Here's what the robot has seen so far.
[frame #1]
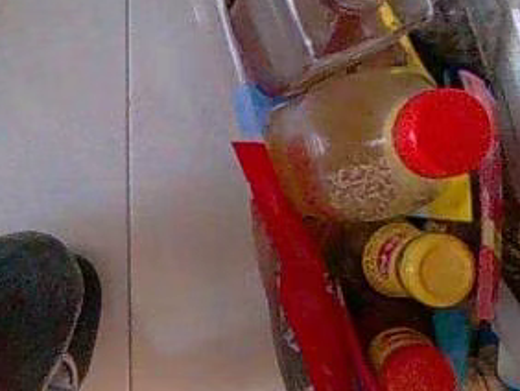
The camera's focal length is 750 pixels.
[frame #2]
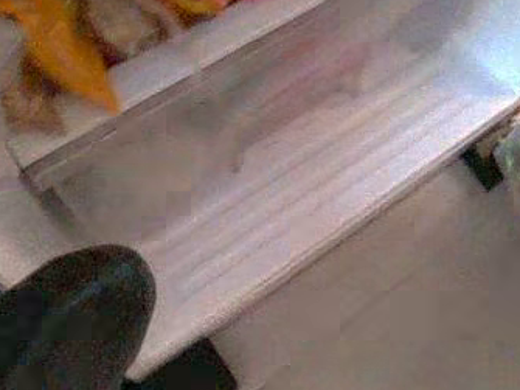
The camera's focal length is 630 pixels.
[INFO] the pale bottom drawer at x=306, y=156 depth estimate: 77.4 centimetres
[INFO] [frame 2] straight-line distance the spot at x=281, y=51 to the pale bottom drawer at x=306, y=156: 19.3 centimetres
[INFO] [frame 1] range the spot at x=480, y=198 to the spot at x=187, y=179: 35.6 centimetres
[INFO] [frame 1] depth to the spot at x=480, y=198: 35.0 centimetres
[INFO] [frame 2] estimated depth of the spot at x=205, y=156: 70.3 centimetres
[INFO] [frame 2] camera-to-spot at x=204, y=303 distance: 70.9 centimetres
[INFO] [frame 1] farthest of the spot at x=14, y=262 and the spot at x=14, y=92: The spot at x=14, y=92
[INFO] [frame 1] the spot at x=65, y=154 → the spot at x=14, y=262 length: 57.6 centimetres
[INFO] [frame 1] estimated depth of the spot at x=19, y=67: 63.1 centimetres
